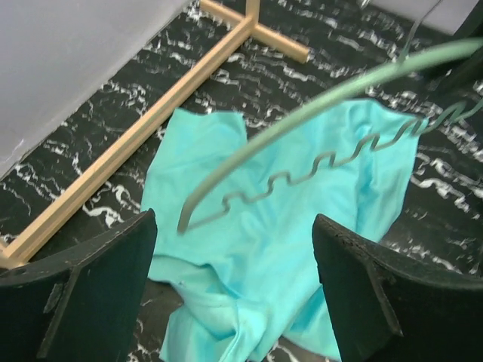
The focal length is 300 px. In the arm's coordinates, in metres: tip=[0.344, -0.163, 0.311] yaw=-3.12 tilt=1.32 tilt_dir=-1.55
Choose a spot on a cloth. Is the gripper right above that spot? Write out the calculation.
Cloth: pixel (242, 271)
Going straight down, the gripper lands at: (229, 284)
Error right in the image ≈ 0.016 m
Error up in the image ≈ 0.018 m
Image right, in the arm's axes = (cos(yaw), sin(yaw)) = (cos(-3.12), sin(-3.12)) = (-1.000, -0.022)
Image up, in the arm's axes = (-sin(yaw), cos(yaw)) = (0.022, -1.000)
Move = error right × image right + error up × image up = 0.016 × (-1.000, -0.022) + 0.018 × (0.022, -1.000) = (-0.016, -0.018) m
Target = tip + move = (0.344, -0.163) + (-0.016, -0.018) = (0.328, -0.181) m
Length of the move = √((-0.016)² + (-0.018)²) = 0.024 m
Lined up (within 0.02 m)? 0.024 ≥ 0.02, so no
